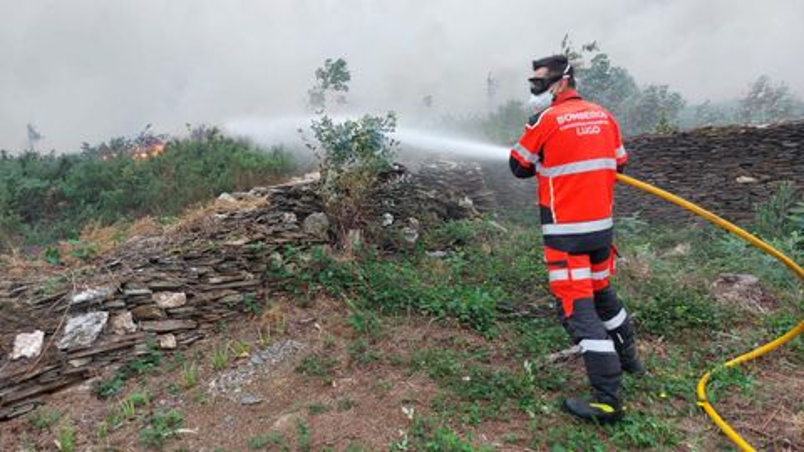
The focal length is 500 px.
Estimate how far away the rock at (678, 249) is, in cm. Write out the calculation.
Opposite edges: (664, 253), (690, 250)
Actual size: about 35.8 cm
Size in the image = sqrt((690 - 664)^2 + (253 - 250)^2) = 26 px
Depth = focal length * actual size / size in the image = 500 * 35.8 / 26 = 688.5 cm
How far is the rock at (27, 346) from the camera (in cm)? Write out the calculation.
Opposite edges: (12, 344), (43, 344)
Actual size: about 21.0 cm
Size in the image = 43 - 12 = 31 px
Depth = focal length * actual size / size in the image = 500 * 21.0 / 31 = 338.7 cm
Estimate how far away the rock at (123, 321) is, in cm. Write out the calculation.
Opposite edges: (110, 325), (137, 325)
Actual size: about 20.2 cm
Size in the image = 137 - 110 = 27 px
Depth = focal length * actual size / size in the image = 500 * 20.2 / 27 = 374.1 cm
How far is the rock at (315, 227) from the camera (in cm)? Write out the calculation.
Opposite edges: (301, 225), (329, 225)
Actual size: about 28.7 cm
Size in the image = 329 - 301 = 28 px
Depth = focal length * actual size / size in the image = 500 * 28.7 / 28 = 512.5 cm
